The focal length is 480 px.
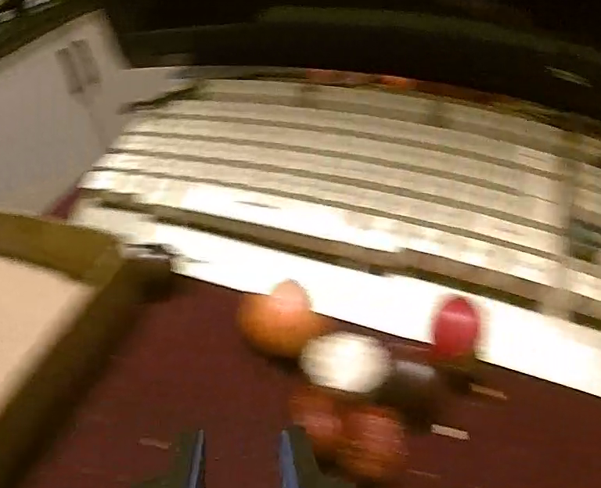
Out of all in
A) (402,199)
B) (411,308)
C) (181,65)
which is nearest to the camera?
(411,308)

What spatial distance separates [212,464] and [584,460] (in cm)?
15.2

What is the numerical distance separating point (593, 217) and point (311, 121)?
17.2cm

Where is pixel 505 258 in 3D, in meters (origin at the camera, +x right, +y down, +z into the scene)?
(0.095, 0.004, 0.210)

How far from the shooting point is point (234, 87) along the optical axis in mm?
330

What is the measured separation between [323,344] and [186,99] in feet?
0.73

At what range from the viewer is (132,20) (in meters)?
0.36

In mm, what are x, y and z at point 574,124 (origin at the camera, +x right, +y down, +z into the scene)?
(173, -81, 264)

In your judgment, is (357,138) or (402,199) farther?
(357,138)

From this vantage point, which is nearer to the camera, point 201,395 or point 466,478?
point 466,478

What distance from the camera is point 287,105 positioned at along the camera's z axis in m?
0.30

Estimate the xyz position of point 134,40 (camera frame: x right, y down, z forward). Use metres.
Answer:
(-0.135, -0.182, 0.374)

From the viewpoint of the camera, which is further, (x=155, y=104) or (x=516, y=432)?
(x=155, y=104)

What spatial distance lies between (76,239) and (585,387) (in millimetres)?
262

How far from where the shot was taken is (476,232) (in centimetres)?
22.2

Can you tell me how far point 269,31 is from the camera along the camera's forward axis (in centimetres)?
32.6

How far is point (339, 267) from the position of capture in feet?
0.79

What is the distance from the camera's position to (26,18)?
0.94 meters

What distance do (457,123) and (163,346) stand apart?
0.21 m

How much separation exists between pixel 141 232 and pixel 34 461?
15.1 cm

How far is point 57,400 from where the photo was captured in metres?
0.19

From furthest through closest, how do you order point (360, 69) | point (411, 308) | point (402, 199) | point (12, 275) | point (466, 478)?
point (360, 69) > point (12, 275) > point (402, 199) > point (411, 308) > point (466, 478)

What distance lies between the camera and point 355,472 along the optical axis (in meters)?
0.16
